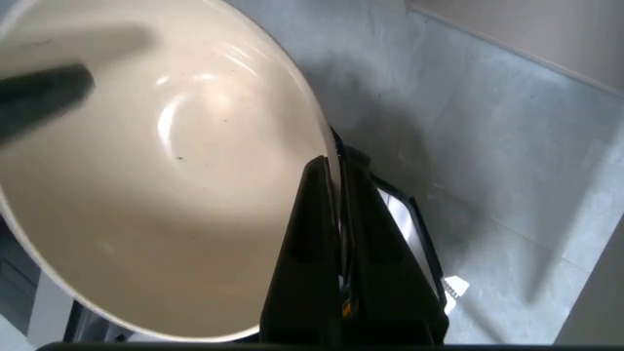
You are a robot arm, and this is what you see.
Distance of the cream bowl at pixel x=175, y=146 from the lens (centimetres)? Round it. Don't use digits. Eighteen centimetres
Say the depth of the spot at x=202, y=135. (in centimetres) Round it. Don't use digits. Eighteen centimetres
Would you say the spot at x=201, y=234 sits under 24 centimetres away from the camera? Yes
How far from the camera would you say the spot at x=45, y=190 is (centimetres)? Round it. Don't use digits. Fifteen centimetres
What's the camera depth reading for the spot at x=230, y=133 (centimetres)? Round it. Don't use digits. Seventeen centimetres
